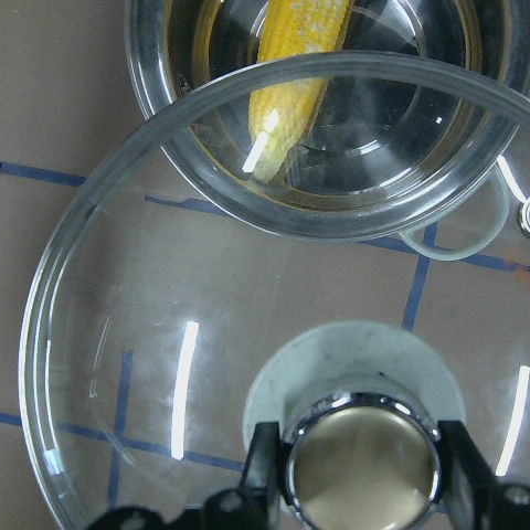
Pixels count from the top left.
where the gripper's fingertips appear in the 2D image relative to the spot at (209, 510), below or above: above
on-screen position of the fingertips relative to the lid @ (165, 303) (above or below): below
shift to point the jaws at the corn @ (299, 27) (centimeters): left by 2.5, then up by 18.8
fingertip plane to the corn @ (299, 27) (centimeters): 18.5
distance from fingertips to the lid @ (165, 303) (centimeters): 33.1
